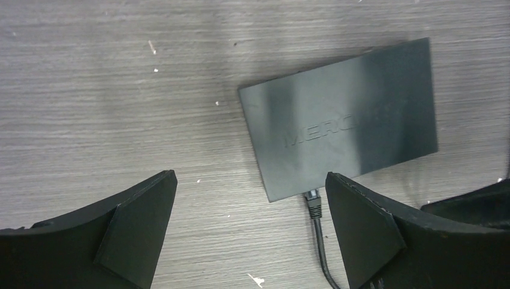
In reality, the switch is 97 millimeters wide.
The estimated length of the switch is 156 millimeters.
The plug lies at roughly 238 millimeters from the camera.
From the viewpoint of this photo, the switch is 212 millimeters away.
